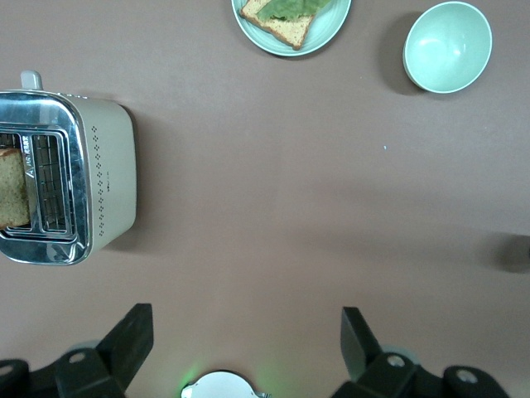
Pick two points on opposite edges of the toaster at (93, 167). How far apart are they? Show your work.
True size ≈ 17.1 cm
Opposite edges: (25, 167), (135, 167)
Apparent size = 135 − 25 = 110 px
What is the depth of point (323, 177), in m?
0.61
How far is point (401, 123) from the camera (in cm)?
58.2
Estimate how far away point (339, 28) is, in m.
0.55
